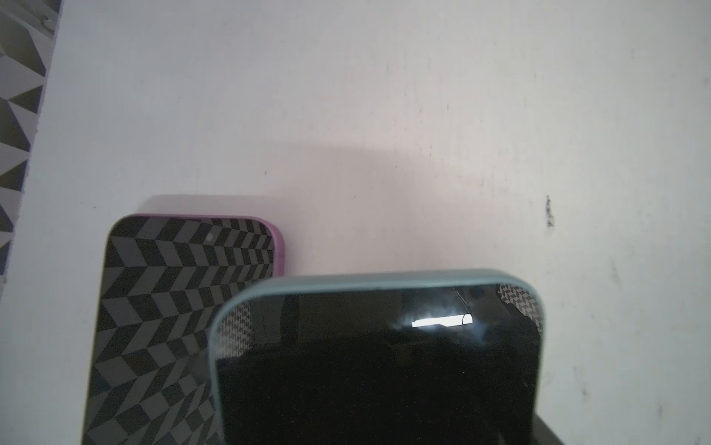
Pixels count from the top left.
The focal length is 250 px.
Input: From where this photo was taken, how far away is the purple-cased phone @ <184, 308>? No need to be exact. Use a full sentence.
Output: In this image, the depth of the purple-cased phone @ <184, 308> is roughly 10 centimetres.
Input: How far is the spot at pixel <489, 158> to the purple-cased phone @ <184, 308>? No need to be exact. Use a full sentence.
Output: The straight-line distance between the spot at pixel <489, 158> and the purple-cased phone @ <184, 308> is 14 centimetres.
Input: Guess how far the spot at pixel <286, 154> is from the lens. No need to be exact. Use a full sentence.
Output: Measured from the camera, the spot at pixel <286, 154> is 12 centimetres away.
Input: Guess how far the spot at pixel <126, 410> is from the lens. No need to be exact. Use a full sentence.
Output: The spot at pixel <126, 410> lies at roughly 10 centimetres from the camera.
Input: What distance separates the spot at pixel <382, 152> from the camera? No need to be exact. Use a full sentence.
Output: The range from the camera to the spot at pixel <382, 152> is 12 centimetres.
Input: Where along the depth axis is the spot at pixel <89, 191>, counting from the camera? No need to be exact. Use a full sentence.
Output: From the lens, the spot at pixel <89, 191> is about 12 centimetres away.
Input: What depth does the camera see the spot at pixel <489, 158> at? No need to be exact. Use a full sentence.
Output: In camera coordinates, the spot at pixel <489, 158> has a depth of 11 centimetres.
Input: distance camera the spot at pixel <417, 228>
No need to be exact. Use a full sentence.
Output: The spot at pixel <417, 228> has a depth from the camera of 11 centimetres.
